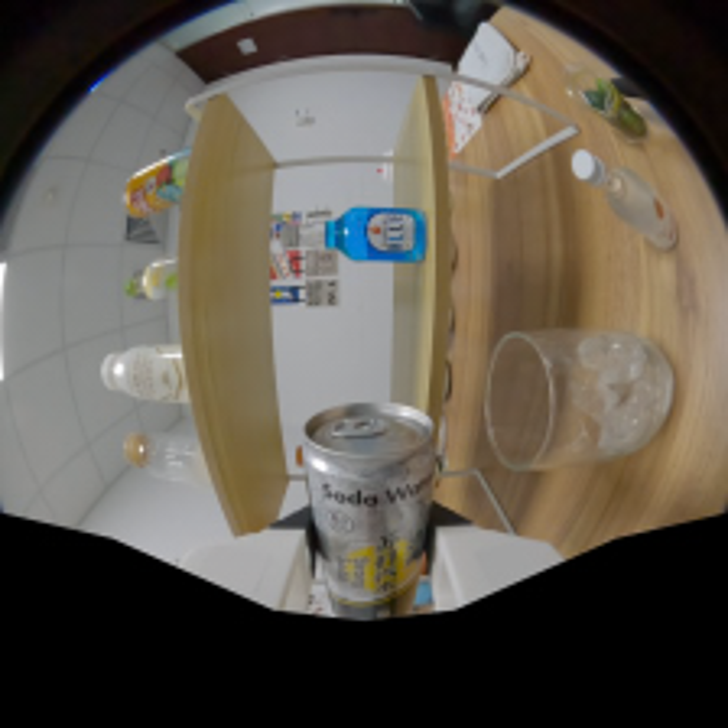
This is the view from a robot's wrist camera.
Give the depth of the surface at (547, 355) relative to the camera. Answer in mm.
89 mm.
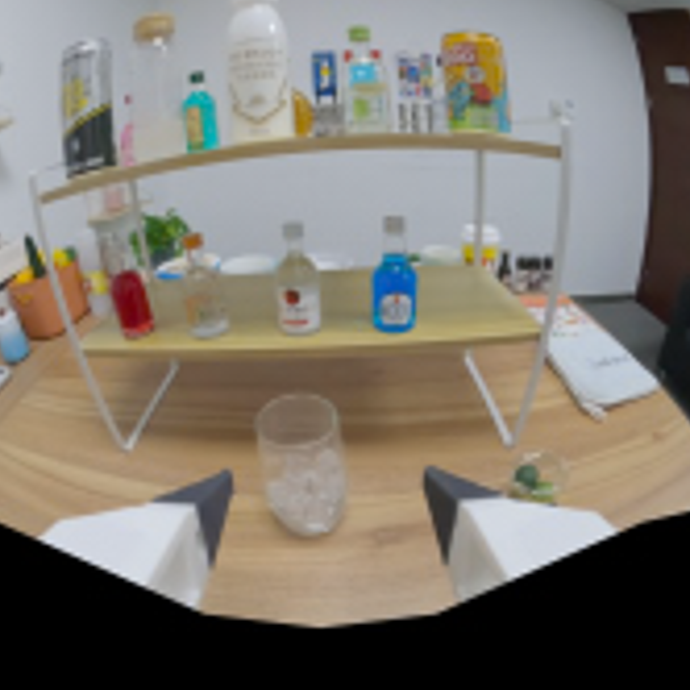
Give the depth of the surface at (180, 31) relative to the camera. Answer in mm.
1344 mm.
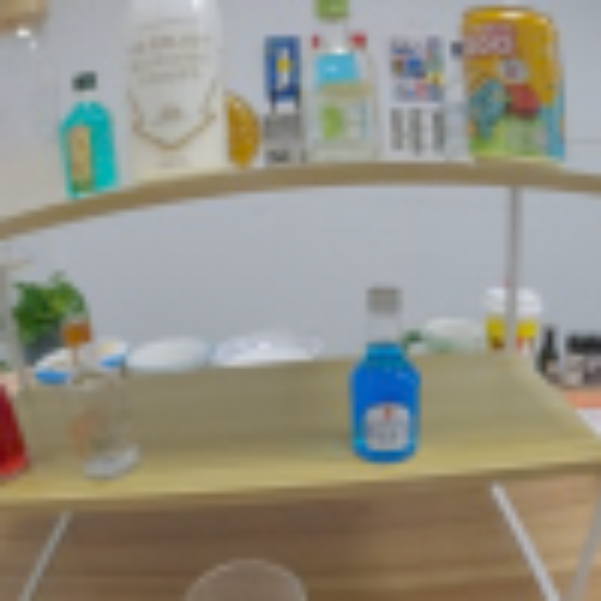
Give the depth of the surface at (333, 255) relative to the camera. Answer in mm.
2100 mm.
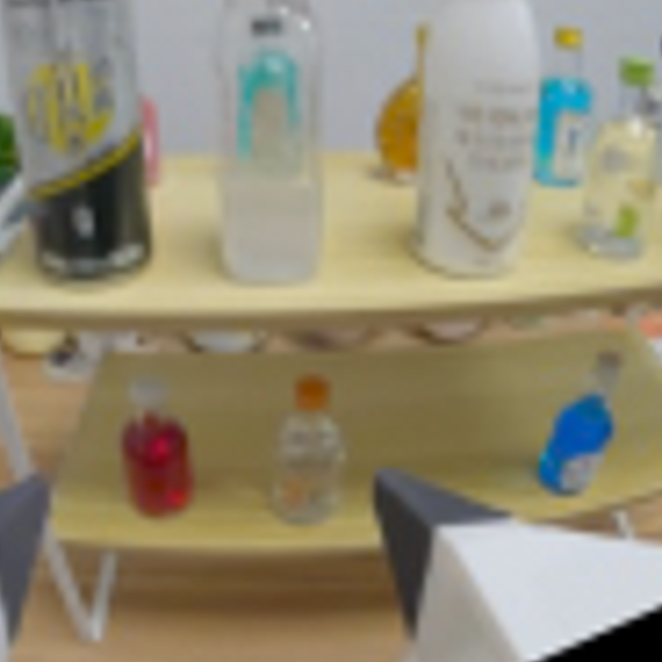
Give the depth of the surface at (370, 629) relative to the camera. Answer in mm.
471 mm.
